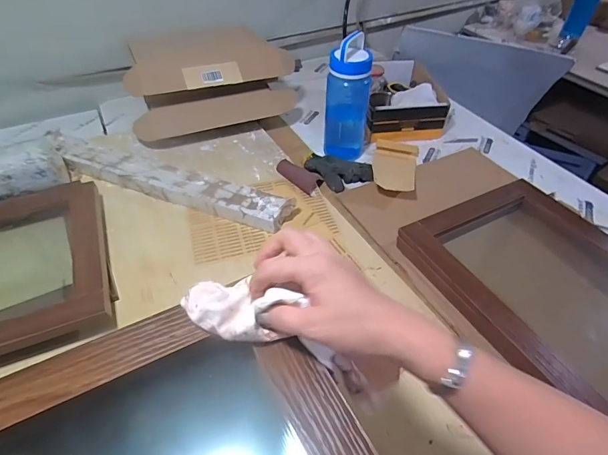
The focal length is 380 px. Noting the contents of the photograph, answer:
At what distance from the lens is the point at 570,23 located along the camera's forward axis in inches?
59.53

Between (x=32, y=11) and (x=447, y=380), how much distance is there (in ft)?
4.276

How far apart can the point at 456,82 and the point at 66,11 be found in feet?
4.439

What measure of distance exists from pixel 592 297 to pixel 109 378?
78.4cm

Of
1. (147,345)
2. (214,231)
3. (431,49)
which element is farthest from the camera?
(431,49)

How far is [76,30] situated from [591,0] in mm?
1769

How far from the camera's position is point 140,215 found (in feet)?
2.718

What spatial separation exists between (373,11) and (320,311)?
147.2cm

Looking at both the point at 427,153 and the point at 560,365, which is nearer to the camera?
the point at 560,365

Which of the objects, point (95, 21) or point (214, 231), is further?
point (95, 21)

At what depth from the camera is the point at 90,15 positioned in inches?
43.28

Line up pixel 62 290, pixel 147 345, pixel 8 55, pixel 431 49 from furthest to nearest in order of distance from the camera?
pixel 431 49, pixel 8 55, pixel 62 290, pixel 147 345

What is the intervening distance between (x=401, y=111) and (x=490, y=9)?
1125mm

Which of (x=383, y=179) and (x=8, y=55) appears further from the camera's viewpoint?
(x=8, y=55)

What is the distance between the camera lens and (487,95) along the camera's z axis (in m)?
1.571

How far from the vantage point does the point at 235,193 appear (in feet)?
2.692

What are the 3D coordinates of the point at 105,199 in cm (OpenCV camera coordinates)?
(-44.8, -6.2, 86.2)

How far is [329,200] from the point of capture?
0.867 m

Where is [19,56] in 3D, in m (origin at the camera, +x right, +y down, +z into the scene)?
(-0.773, -0.466, 1.041)

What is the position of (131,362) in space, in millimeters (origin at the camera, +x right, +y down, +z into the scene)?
(-143, 112, 317)

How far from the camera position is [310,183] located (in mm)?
889

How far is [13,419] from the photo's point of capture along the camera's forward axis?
0.934 feet

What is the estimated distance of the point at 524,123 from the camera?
5.453 ft
